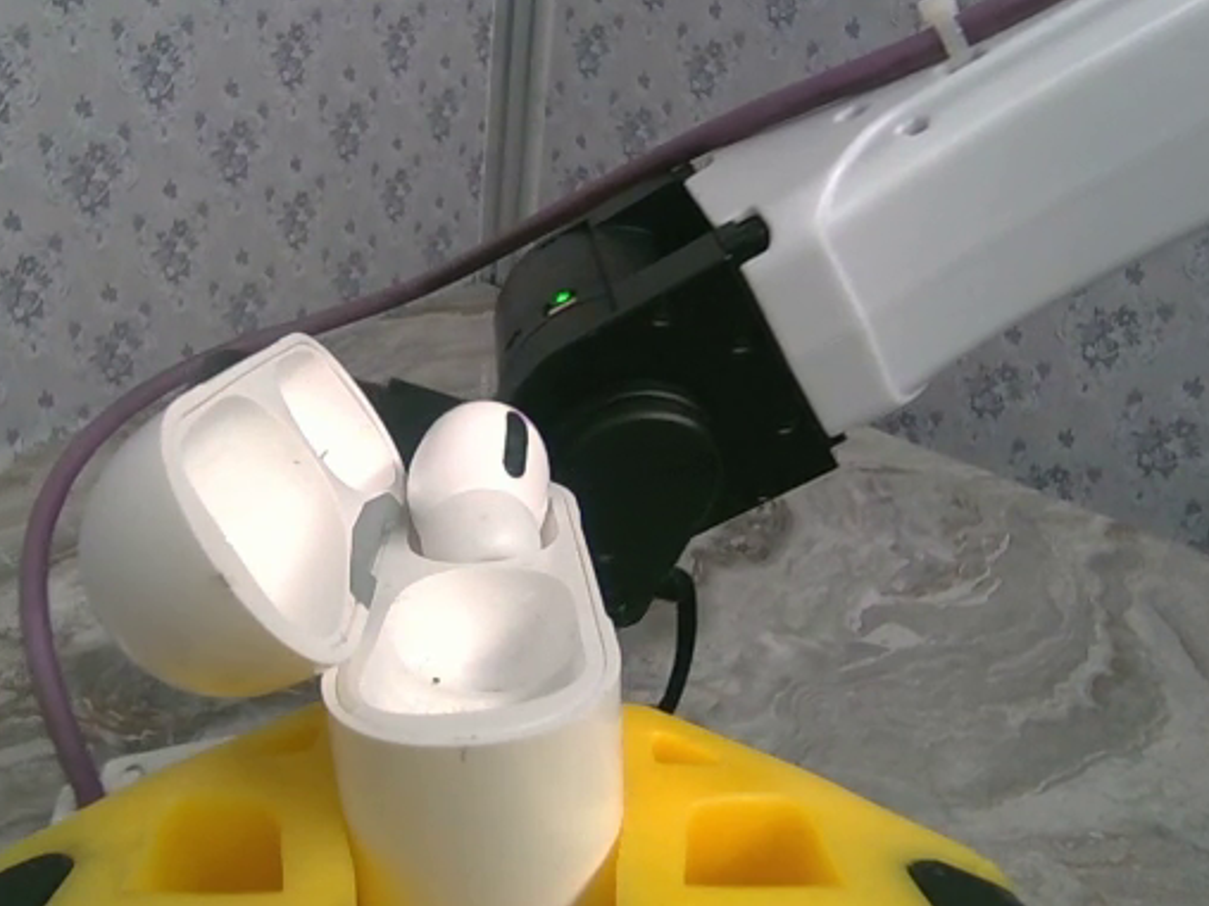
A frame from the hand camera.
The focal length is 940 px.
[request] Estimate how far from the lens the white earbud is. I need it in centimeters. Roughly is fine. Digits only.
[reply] 9
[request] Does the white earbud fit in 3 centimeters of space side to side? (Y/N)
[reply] Y
